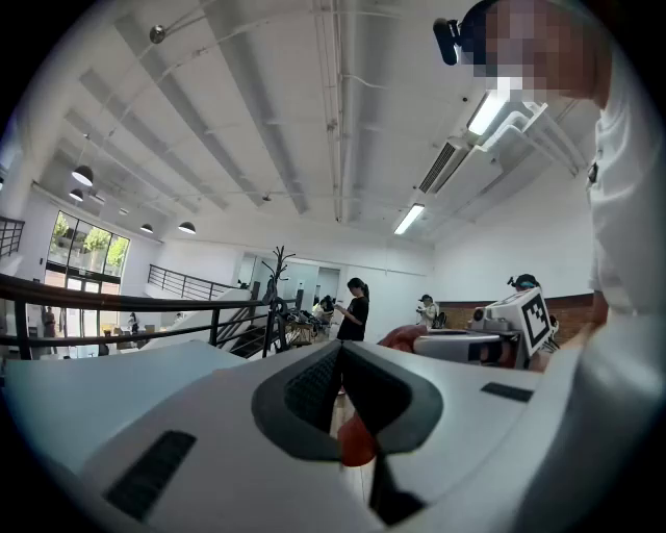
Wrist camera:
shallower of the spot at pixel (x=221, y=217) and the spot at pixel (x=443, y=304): the spot at pixel (x=443, y=304)
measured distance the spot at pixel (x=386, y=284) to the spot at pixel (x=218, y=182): 574cm
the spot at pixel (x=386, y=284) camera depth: 435cm
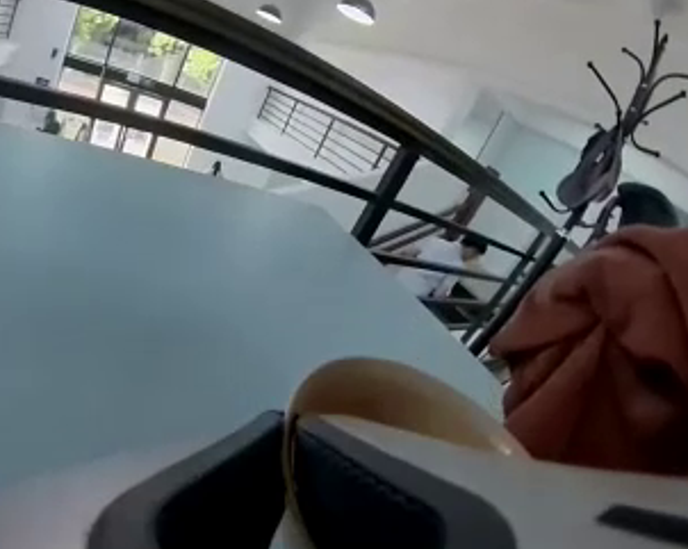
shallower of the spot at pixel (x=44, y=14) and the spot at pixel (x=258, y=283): the spot at pixel (x=258, y=283)
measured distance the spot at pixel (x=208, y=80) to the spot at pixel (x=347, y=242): 726cm
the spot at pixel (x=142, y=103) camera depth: 574cm
